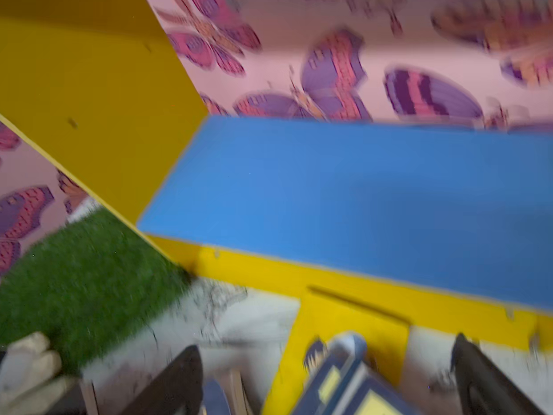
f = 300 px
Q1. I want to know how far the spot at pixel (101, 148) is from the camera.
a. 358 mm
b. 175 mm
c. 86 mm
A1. a

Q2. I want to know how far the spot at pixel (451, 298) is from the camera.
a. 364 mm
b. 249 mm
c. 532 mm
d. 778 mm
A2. a

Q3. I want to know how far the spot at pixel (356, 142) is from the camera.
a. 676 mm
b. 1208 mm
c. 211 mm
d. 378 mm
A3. d

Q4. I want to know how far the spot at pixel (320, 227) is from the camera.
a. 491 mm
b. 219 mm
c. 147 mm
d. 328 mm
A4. d

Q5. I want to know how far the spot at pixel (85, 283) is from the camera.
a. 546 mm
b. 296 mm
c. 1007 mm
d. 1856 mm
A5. a

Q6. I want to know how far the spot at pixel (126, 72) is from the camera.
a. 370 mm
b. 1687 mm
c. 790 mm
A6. a

